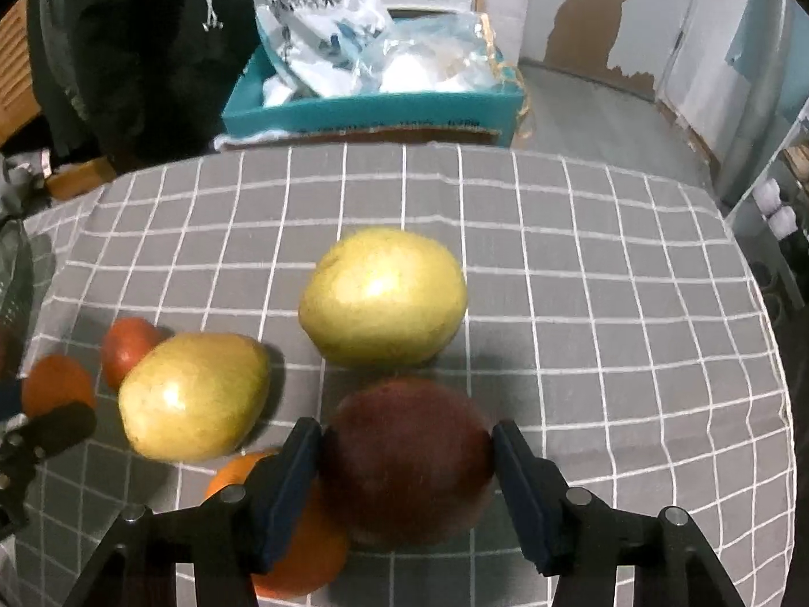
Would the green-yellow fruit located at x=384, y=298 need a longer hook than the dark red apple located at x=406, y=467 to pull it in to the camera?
Yes
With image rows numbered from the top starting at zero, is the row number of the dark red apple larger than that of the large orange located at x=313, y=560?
No
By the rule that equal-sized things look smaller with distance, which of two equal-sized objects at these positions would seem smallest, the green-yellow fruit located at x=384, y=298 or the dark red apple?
The green-yellow fruit
